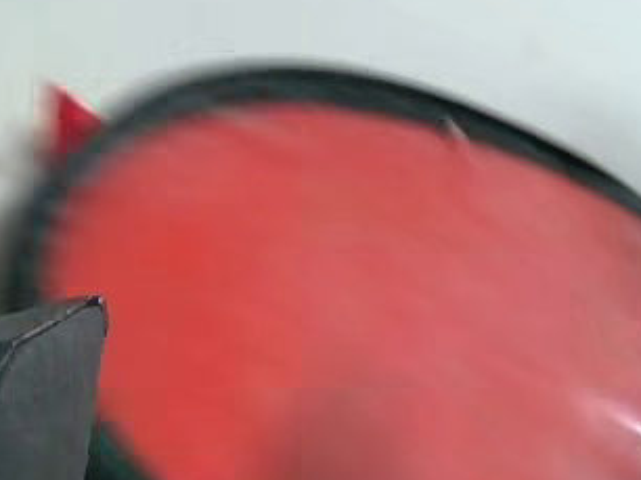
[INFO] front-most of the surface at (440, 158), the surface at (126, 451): The surface at (126, 451).
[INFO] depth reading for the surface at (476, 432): 17.7 centimeters.
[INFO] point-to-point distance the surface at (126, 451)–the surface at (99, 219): 6.3 centimeters.
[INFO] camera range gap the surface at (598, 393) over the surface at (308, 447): 4.0 centimeters.
